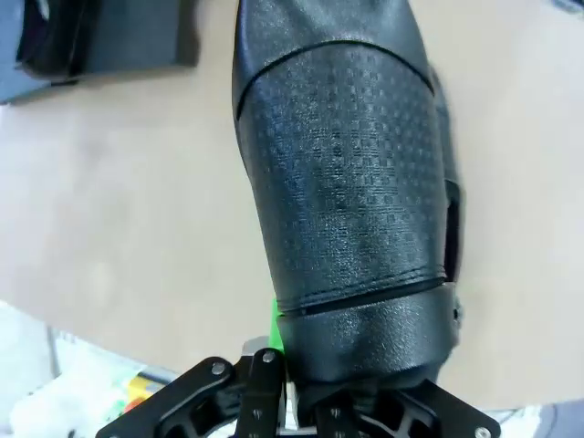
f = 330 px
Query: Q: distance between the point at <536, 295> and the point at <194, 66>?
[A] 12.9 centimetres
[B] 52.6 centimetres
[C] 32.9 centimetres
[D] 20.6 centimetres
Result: B
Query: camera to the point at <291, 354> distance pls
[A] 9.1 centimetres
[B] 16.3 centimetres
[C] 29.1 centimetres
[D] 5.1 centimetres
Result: A
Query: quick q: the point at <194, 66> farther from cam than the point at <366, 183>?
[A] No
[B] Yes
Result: B
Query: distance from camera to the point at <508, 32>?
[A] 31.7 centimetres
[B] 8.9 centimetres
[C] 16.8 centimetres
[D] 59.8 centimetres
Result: A
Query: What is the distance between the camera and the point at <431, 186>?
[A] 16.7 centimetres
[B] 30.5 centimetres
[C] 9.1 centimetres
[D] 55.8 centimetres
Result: C
